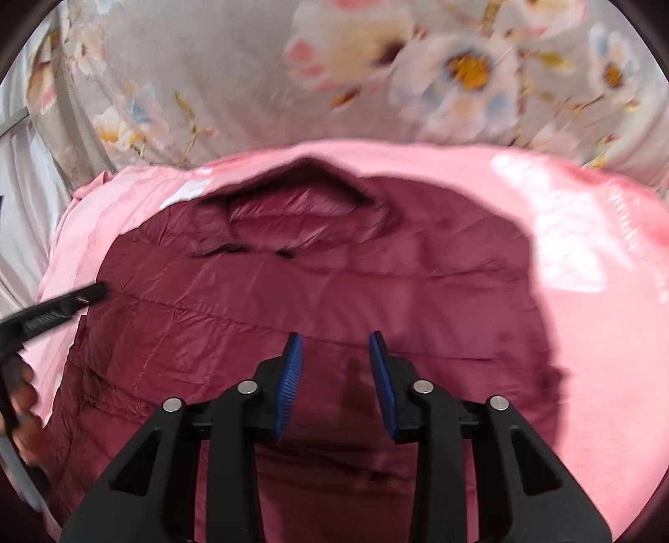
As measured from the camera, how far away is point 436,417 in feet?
0.196

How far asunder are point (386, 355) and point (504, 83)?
0.414 metres

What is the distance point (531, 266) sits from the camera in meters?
0.172

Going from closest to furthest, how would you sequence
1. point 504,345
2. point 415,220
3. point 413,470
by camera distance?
point 413,470
point 504,345
point 415,220

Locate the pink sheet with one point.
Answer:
(584, 334)

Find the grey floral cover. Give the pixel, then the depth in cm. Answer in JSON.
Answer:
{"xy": [235, 83], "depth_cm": 29.7}

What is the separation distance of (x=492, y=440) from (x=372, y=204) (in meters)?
0.215

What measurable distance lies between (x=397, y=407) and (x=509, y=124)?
0.454 metres

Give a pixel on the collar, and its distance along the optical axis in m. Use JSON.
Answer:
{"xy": [293, 217], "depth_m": 0.286}

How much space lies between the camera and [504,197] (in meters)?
0.275

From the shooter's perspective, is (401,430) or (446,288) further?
(446,288)

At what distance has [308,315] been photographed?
0.610ft

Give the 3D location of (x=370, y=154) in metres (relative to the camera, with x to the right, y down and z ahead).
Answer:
(0.053, -0.172, 0.350)

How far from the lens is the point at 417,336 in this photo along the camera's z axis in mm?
159

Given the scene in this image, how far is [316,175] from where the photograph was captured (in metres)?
0.277

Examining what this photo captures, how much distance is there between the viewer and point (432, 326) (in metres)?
0.160

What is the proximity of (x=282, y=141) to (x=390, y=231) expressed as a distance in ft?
0.993

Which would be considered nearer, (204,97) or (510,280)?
(510,280)

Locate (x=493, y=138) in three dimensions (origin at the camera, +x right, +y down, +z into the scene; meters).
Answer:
(0.271, -0.226, 0.333)

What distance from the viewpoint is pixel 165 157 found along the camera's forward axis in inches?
17.95
